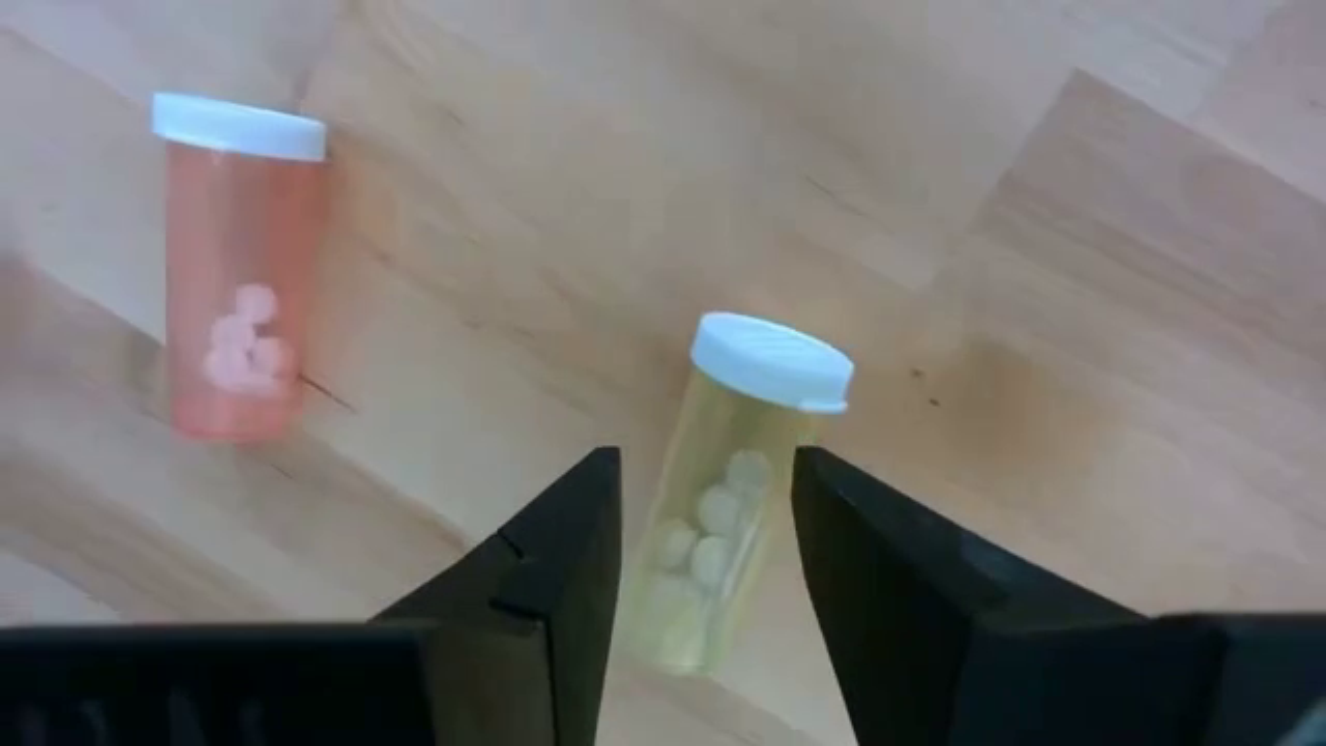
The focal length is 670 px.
How big is the pink medicine bottle seen at x=245, y=154 along its longest side in metres?
0.067
